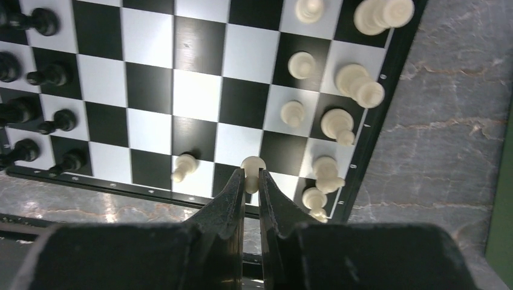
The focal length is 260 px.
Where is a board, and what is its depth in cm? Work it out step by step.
Location: (196, 94)
Endpoints: (39, 110), (386, 110)
Size in pixels = 386 - 39 = 347 px
Actual size ≈ 24.3 cm
Distance from the camera = focal length * actual size / size in pixels = 260 * 24.3 / 347 = 18.2 cm
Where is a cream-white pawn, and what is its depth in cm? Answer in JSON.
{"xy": [252, 164], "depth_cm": 15.1}
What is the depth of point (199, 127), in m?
0.18
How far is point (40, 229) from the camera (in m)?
0.26
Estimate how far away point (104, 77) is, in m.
0.17
